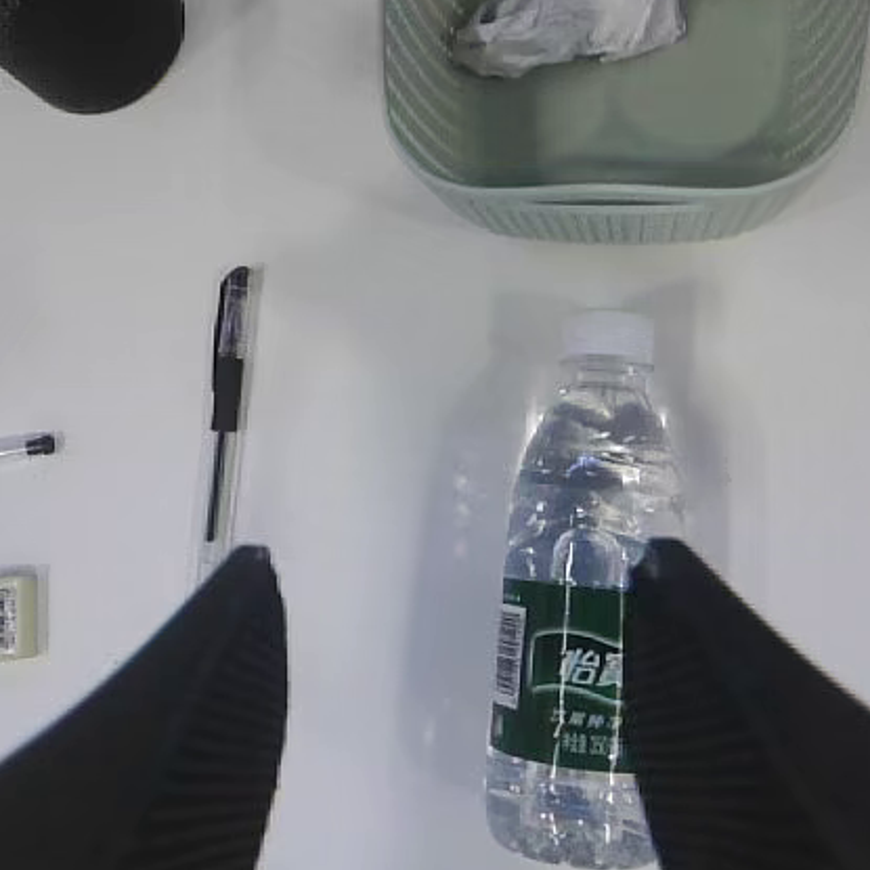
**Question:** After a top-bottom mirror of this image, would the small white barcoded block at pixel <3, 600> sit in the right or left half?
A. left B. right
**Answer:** A

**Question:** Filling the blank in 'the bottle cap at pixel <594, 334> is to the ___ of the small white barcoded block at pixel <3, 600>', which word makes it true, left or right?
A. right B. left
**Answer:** A

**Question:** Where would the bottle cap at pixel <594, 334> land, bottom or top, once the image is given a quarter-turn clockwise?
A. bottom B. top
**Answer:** A

